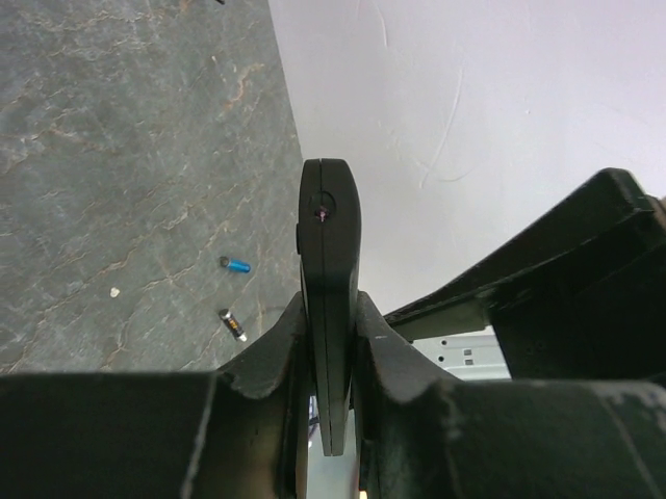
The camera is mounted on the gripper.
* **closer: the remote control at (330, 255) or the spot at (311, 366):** remote control at (330, 255)
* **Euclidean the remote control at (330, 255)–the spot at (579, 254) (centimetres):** 11.4
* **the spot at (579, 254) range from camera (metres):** 0.154
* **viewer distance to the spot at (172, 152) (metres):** 0.343
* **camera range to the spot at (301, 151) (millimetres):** 708
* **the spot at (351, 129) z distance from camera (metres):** 0.688
